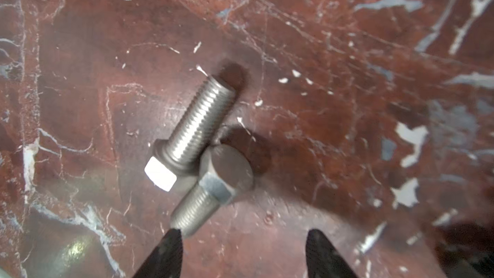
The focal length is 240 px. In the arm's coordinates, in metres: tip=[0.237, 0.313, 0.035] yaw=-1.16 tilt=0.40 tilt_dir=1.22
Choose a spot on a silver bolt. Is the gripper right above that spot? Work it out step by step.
Silver bolt: pixel (217, 181)
Spot straight below the gripper: (258, 202)
Error right in the picture ≈ -0.011 m
Error up in the picture ≈ 0.021 m
Picture right, in the arm's axes = (cos(yaw), sin(yaw)) = (cos(-1.16), sin(-1.16)) = (0.399, -0.917)
Picture up, in the arm's axes = (-sin(yaw), cos(yaw)) = (0.917, 0.399)
Move = error right × picture right + error up × picture up = -0.011 × (0.399, -0.917) + 0.021 × (0.917, 0.399) = (0.015, 0.018) m
Goal = tip + move = (0.237, 0.313) + (0.015, 0.018) = (0.252, 0.331) m
Distance to move = √(0.015² + 0.018²) = 0.023 m
Lined up (within 0.02 m)? 0.023 ≥ 0.02, so no
